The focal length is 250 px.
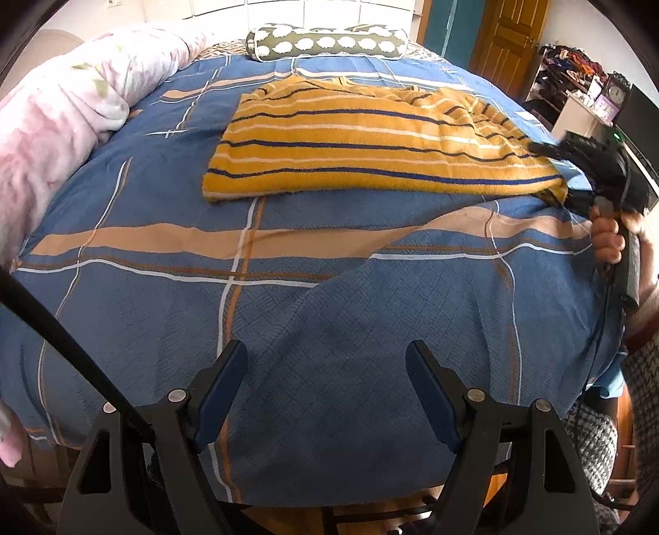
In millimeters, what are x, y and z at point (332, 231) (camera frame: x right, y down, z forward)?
(4, -33, 181)

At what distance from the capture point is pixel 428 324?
0.15m

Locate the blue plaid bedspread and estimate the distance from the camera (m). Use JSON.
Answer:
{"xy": [288, 312], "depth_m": 0.148}

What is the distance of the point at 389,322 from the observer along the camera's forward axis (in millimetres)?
145

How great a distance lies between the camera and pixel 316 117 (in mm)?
207

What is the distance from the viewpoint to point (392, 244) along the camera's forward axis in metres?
0.17

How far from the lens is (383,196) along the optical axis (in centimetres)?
20.0

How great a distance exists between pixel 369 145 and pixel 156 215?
7.83 inches

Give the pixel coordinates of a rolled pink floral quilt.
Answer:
[61,136]

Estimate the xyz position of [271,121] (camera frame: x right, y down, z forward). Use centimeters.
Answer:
(-5.5, -15.1, 21.0)

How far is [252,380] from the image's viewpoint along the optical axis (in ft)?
0.41

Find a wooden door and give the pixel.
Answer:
(511,37)

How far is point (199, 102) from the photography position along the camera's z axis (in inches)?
12.41

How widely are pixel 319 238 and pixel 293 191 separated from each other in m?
0.05

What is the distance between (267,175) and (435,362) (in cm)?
18.0

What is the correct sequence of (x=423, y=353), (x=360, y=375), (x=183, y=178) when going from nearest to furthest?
1. (x=423, y=353)
2. (x=360, y=375)
3. (x=183, y=178)

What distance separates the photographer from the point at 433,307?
0.496 ft

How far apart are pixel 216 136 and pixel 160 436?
11.50 inches

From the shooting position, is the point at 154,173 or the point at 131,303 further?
the point at 154,173

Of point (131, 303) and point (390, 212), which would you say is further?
point (390, 212)
